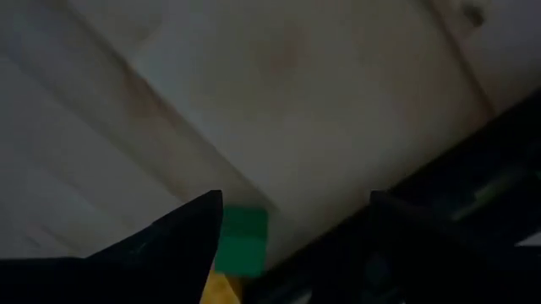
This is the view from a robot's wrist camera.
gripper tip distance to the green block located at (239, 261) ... 82 millimeters
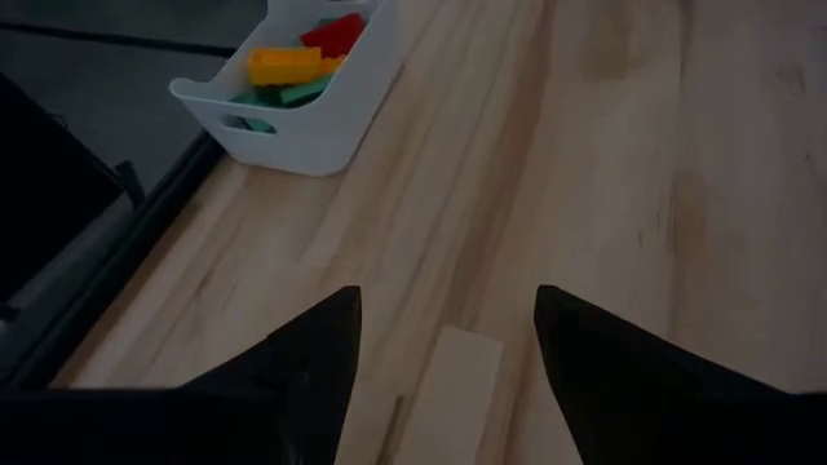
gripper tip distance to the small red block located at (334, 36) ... 380 millimeters
